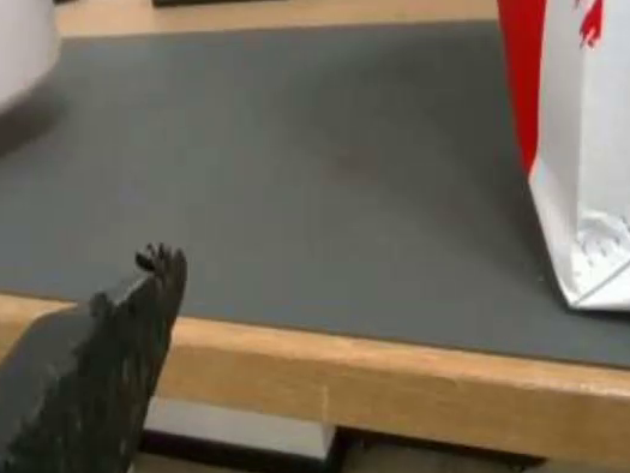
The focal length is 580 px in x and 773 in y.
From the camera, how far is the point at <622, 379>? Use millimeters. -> 193 millimeters
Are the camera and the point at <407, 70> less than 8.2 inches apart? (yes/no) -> no
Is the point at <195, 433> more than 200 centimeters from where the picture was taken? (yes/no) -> no
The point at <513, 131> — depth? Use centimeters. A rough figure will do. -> 34 centimeters
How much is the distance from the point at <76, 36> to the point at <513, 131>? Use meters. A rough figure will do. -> 0.57 meters
